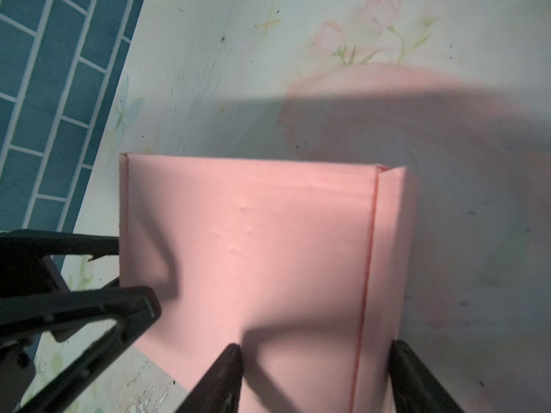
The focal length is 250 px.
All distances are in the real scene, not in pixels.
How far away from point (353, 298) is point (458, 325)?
5.7 centimetres

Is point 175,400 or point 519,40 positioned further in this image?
point 175,400

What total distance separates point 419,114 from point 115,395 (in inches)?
13.76

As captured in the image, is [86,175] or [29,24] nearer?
[29,24]

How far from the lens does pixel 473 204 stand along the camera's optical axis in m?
0.10

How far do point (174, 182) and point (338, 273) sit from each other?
92mm

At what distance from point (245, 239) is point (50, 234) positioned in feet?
0.44

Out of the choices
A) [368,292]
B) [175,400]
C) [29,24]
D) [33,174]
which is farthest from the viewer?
[33,174]

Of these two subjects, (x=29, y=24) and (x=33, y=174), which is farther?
(x=33, y=174)

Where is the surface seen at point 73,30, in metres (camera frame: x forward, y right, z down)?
(0.445, -0.303, -0.254)

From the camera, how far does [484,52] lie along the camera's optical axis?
0.10 metres

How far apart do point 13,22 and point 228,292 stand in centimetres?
52.2

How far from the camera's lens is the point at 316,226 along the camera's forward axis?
83 millimetres

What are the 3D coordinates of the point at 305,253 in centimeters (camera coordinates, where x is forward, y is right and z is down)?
(8.5, 1.1, 1.5)

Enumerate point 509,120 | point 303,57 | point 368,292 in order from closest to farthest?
1. point 368,292
2. point 509,120
3. point 303,57

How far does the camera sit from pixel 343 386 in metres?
0.07

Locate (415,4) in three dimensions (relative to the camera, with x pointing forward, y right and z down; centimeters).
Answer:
(13.0, 7.8, -10.5)

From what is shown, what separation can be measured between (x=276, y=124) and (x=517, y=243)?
154mm

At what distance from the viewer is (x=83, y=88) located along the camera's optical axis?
471 millimetres

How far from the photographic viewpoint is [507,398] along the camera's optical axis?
0.08 meters

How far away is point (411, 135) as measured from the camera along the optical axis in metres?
0.12

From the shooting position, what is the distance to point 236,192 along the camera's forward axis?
4.15 inches

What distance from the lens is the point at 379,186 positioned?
0.230 ft
